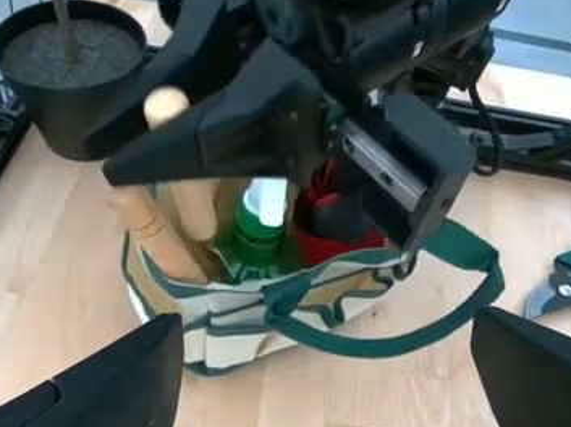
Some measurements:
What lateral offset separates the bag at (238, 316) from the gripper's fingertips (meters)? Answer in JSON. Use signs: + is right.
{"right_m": -0.029}

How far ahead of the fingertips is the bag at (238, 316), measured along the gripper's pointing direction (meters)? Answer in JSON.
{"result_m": 0.129}

